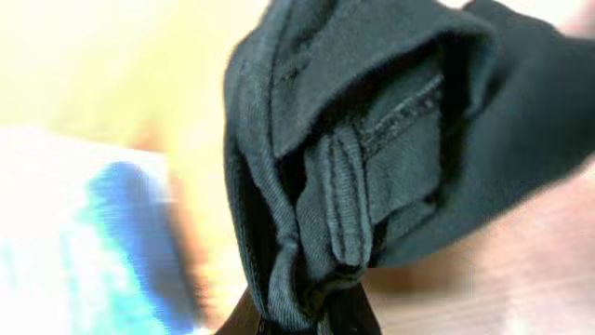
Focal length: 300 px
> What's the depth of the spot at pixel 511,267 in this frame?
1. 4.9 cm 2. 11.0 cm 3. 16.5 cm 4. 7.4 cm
3
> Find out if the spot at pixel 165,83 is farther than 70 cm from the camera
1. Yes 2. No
2
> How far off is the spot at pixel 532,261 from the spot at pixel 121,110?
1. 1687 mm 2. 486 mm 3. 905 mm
2
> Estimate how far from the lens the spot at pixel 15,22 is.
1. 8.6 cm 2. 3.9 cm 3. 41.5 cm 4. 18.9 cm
3
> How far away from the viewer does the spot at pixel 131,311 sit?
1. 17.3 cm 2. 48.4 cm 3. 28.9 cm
3
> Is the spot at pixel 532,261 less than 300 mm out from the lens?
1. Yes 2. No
1
